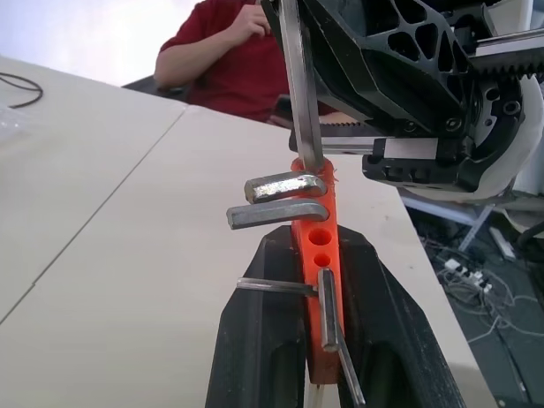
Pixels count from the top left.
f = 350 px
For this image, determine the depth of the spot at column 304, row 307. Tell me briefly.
About 6.4cm from the camera.
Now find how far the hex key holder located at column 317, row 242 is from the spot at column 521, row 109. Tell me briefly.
Close to 8.4cm.
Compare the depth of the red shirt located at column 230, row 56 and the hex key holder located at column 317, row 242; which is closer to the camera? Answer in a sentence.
It looks like the hex key holder is nearer.
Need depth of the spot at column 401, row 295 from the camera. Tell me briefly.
Looks like 6.5cm.
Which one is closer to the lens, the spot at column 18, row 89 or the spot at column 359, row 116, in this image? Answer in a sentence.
That's the spot at column 359, row 116.
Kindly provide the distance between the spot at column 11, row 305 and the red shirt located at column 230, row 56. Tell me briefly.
Looks like 79.3cm.
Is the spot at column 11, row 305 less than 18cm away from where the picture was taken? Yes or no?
no
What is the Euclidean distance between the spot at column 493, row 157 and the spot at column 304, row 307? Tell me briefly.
Just about 8.6cm.
